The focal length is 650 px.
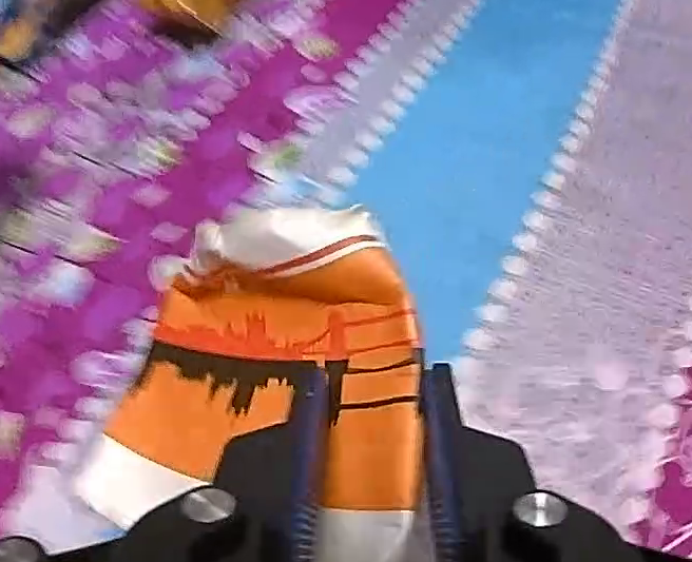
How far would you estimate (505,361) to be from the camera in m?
0.169

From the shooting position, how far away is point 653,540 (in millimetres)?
134

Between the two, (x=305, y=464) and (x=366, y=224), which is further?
(x=366, y=224)

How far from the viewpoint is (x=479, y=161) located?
21.2cm

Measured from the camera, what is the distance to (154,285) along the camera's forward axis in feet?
0.680

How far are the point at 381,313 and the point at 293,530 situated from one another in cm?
6.1

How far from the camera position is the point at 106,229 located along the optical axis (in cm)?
22.8

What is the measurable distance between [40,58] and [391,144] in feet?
0.725

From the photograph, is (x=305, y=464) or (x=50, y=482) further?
(x=50, y=482)

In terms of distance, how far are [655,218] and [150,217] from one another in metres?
0.172

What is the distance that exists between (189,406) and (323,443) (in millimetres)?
45

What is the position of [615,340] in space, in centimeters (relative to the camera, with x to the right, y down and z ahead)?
(7.3, 1.7, 16.6)

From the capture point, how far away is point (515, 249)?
0.189 meters

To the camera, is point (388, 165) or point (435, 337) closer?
point (435, 337)

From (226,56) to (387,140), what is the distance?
0.329ft

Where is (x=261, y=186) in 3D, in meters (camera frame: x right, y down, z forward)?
(-0.030, -0.033, 0.224)

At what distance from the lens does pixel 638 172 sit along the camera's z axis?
0.196 metres

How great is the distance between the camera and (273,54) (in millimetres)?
270

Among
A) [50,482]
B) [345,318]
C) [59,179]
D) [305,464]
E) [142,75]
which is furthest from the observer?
[142,75]

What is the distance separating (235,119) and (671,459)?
196 mm

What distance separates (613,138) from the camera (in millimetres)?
207

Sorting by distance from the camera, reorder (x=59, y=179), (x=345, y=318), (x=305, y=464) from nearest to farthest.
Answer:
1. (x=305, y=464)
2. (x=345, y=318)
3. (x=59, y=179)

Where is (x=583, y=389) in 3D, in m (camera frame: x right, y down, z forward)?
(0.062, 0.029, 0.160)
